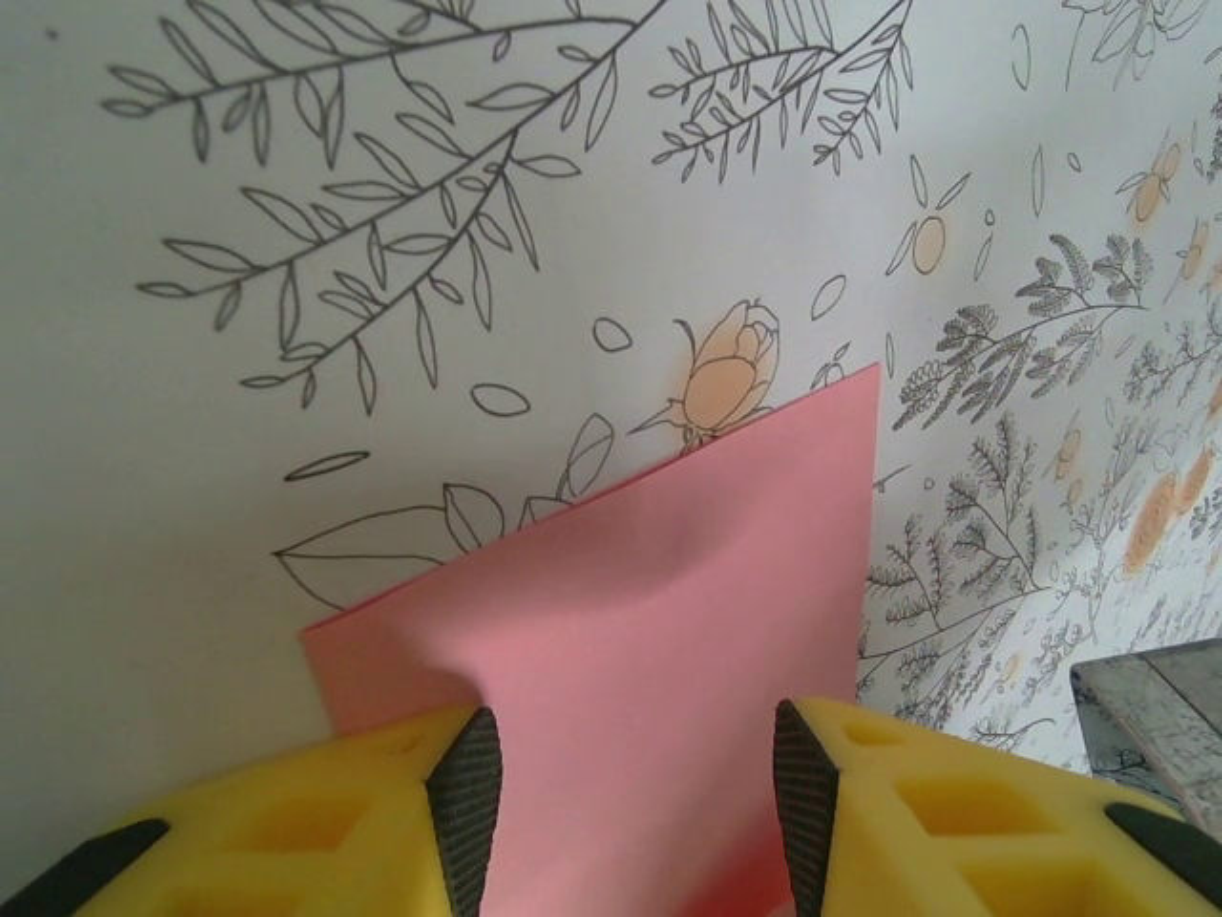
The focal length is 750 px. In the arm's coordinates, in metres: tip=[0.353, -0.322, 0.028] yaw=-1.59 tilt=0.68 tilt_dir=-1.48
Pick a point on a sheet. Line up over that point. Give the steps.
Sheet: pixel (650, 612)
Spot straight below the gripper: (579, 687)
Gap right in the picture: about 0.012 m
Gap up in the picture: about 0.007 m
Picture right, in the arm's axes = (cos(yaw), sin(yaw)) = (cos(-1.59), sin(-1.59)) = (-0.019, -1.000)
Picture up, in the arm's axes = (-sin(yaw), cos(yaw)) = (1.000, -0.019)
Move = gap right * picture right + gap up * picture up = 0.012 * (-0.019, -1.000) + 0.007 * (1.000, -0.019) = (0.007, -0.012) m
New position = tip + move = (0.353, -0.322) + (0.007, -0.012) = (0.360, -0.334) m
Distance to move = sqrt(0.007^2 + (-0.012)^2) = 0.014 m
Lined up before moving (within 0.02 m)? 0.014 < 0.02, so yes
